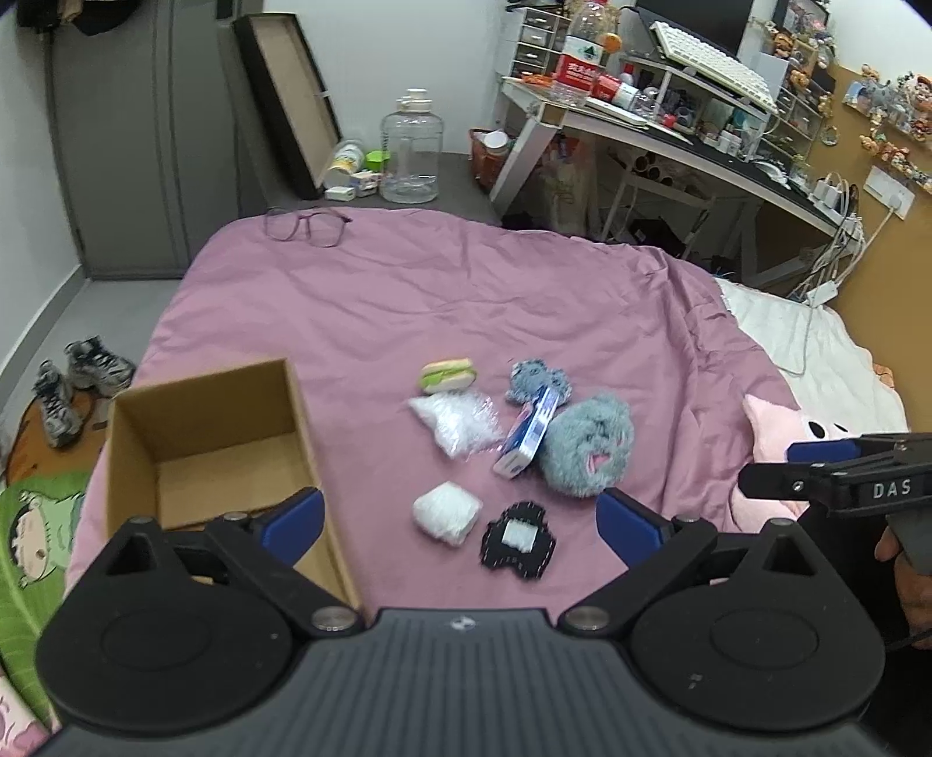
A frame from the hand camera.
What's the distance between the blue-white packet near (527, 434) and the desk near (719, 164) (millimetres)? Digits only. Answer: 717
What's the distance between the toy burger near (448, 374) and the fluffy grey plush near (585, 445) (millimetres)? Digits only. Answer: 145
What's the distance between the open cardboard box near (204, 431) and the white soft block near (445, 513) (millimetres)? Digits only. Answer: 217
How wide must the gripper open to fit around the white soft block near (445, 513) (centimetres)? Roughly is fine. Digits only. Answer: 5
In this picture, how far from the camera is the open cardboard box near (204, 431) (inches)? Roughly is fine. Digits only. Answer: 13
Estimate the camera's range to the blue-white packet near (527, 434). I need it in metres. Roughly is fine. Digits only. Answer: 0.35
